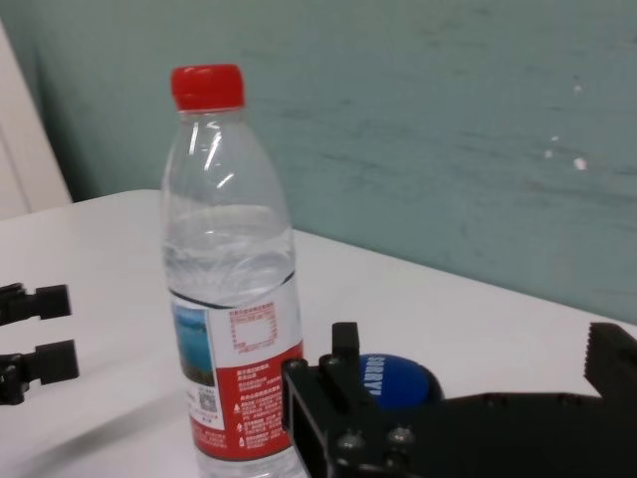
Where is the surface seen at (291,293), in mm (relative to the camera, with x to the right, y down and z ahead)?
(-18, 23, 296)

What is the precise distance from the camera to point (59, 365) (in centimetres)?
29.7

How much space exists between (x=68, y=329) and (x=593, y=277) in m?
0.452

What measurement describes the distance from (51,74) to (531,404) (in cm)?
125.3

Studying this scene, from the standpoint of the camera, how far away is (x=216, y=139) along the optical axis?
273mm

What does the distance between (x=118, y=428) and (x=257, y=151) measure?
0.225m

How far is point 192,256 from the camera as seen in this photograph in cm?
27.3

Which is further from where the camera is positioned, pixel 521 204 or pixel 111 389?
pixel 521 204

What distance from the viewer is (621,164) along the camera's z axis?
45.6cm

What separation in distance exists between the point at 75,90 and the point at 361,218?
28.30 inches

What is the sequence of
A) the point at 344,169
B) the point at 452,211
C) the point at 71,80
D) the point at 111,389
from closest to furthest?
1. the point at 111,389
2. the point at 452,211
3. the point at 344,169
4. the point at 71,80

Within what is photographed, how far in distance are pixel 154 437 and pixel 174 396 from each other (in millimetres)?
44

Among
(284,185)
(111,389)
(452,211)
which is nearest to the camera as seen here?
(111,389)

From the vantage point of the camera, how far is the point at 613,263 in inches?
18.97

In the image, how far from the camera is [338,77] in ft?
2.081

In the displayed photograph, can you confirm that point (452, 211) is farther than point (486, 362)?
Yes

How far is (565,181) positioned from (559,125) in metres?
0.045

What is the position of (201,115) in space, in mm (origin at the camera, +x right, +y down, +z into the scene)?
(-57, -59, 272)

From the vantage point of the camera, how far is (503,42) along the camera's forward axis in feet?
1.620

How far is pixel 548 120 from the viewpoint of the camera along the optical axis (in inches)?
19.13

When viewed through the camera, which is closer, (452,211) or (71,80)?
(452,211)

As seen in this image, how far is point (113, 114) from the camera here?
103.5 cm

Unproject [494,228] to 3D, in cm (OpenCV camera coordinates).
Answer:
(15.2, -1.7, 55.2)
